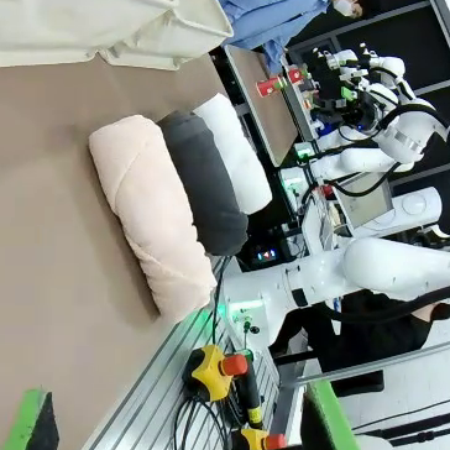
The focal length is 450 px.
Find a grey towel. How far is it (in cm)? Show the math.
Pixel: (220, 223)
Edges: (182, 113), (232, 254)
Size in the image = √((232 - 182)² + (254 - 113)²) = 150 px
Actual size ≈ 20.6 cm
Distance = focal length · actual size / size in the image = 450 · 20.6 / 150 = 61.8 cm
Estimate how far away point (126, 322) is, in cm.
43.8
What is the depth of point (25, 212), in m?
0.355
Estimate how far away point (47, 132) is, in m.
0.406
